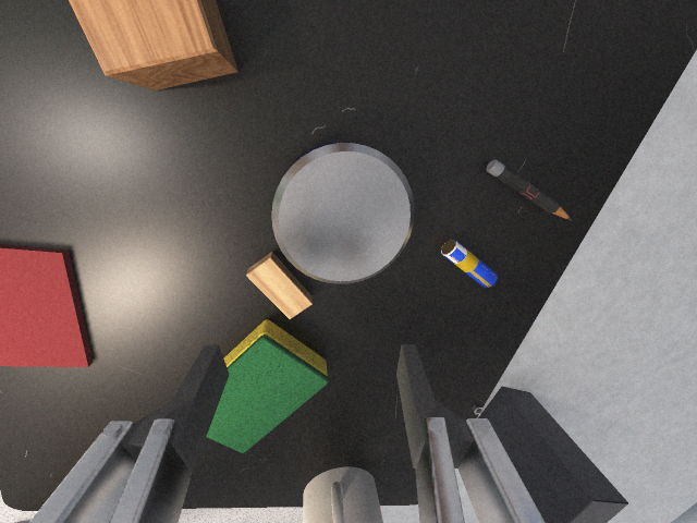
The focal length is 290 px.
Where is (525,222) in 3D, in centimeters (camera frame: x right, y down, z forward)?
(13.8, -3.0, 22.6)

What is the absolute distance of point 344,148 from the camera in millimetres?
152

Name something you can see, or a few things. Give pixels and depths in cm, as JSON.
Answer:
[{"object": "battery", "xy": [468, 263], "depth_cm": 21.6}, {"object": "pencil", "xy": [525, 189], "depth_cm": 20.5}, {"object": "can", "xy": [342, 213], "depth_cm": 16.5}, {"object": "sponge", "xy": [265, 386], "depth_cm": 21.9}, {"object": "nut", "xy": [477, 409], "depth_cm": 30.0}, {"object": "block", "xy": [280, 286], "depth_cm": 20.3}]

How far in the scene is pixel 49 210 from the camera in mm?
173

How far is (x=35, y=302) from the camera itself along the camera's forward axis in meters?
0.188

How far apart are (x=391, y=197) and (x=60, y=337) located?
0.244 meters

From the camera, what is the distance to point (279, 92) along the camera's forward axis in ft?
0.547

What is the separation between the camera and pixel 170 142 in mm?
168

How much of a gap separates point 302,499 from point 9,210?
36.7 cm

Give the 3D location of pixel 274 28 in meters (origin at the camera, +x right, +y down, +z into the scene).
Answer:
(-0.039, -0.125, 0.155)

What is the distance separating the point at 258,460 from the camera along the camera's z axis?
0.289 meters

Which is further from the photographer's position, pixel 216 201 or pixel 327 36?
pixel 216 201

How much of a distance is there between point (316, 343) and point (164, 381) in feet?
0.412

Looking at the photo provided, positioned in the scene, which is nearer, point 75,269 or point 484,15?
point 484,15

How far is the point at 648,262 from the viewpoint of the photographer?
146.1cm

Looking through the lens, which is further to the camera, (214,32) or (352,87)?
(352,87)

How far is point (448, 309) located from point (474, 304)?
0.024m

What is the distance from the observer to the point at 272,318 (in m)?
0.226
